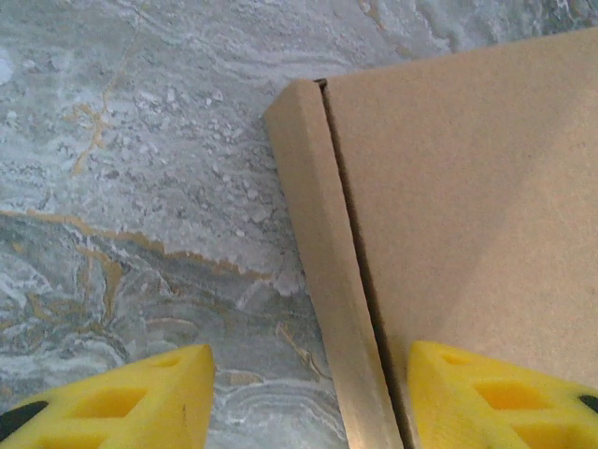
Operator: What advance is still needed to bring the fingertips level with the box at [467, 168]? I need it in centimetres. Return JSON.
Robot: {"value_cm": 2.3}
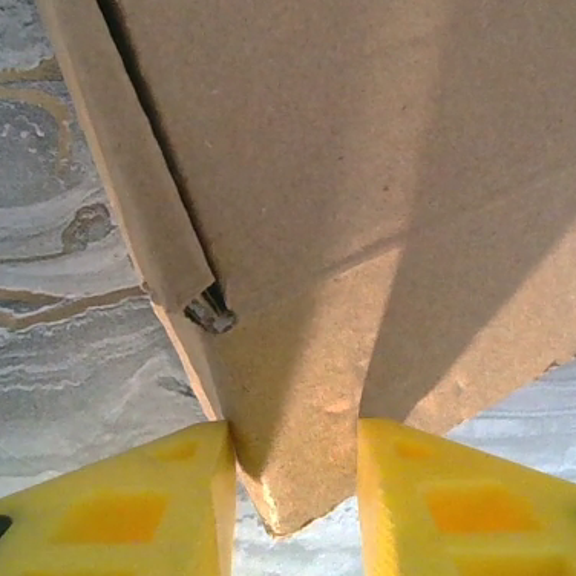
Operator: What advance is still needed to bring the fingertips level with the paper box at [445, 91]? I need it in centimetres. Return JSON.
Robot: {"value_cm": 2.8}
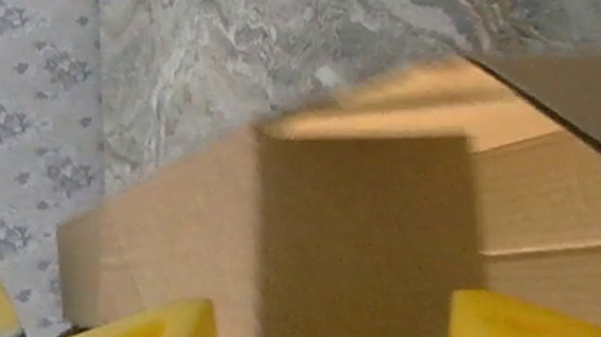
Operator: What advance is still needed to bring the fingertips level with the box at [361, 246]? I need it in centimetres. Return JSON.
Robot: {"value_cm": 1.8}
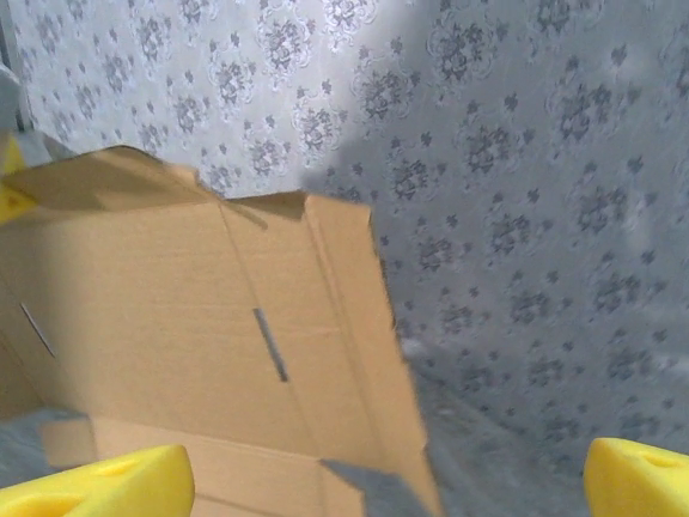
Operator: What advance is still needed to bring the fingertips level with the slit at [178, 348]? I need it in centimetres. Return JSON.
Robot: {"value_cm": 14.4}
